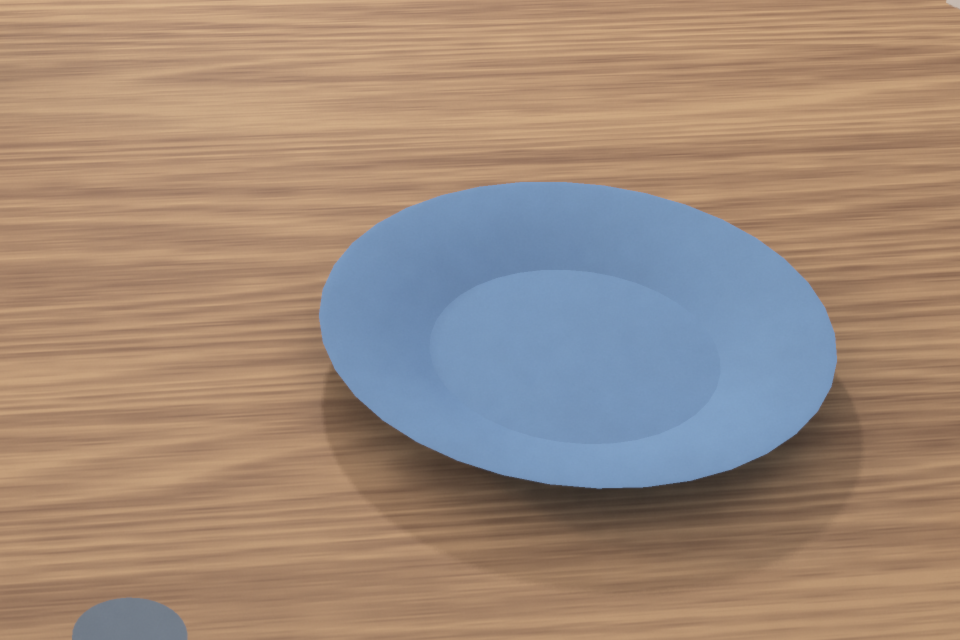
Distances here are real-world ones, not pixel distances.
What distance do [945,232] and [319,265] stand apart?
240mm

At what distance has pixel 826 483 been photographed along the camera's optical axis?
1.061 meters

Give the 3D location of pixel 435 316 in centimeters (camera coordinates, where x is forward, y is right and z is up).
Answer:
(111.4, -1.6, 0.1)

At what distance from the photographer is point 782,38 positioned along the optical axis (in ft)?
4.265

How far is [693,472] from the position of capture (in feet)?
3.390

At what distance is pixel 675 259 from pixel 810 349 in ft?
0.237

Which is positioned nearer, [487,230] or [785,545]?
[785,545]

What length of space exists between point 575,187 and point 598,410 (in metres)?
0.120

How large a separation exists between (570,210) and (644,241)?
30mm

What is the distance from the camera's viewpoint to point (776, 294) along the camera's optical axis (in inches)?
44.28

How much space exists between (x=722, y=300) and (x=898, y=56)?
0.213 m

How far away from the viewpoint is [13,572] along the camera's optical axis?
99.2cm

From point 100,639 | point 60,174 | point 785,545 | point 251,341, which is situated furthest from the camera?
point 60,174

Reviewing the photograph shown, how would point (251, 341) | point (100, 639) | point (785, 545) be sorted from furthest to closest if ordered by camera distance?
point (251, 341)
point (785, 545)
point (100, 639)

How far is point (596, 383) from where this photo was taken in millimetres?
1090

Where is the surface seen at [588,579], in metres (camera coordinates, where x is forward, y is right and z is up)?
(1.011, 0.035, -0.083)

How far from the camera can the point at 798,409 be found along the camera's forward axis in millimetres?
1067

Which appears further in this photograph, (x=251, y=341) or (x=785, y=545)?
(x=251, y=341)

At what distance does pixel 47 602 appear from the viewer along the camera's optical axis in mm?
982

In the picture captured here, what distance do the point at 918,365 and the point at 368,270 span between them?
0.199m

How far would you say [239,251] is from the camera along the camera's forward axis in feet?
3.758

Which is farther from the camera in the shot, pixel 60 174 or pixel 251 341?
pixel 60 174

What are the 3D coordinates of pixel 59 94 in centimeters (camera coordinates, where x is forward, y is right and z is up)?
(122.3, -16.4, 8.8)
